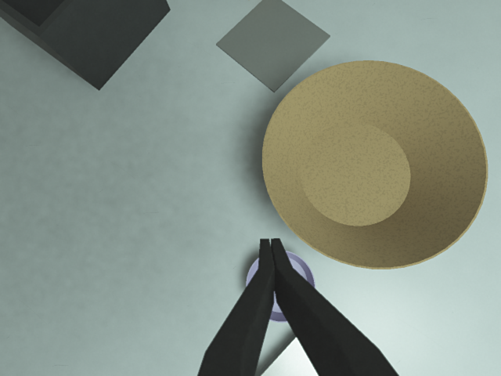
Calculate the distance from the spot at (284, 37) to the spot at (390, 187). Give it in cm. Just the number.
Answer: 20.5
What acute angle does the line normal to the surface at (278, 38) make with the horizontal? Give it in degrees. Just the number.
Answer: 90
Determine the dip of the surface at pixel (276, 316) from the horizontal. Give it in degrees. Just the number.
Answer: 71
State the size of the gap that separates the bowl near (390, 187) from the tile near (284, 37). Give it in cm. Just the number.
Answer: 5.8
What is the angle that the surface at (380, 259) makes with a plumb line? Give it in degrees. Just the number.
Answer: 36
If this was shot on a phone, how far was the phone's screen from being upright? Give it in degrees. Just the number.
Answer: 77
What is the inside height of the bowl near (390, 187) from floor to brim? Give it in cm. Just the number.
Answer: 4.9
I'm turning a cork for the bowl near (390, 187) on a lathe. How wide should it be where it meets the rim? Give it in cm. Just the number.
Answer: 17.9
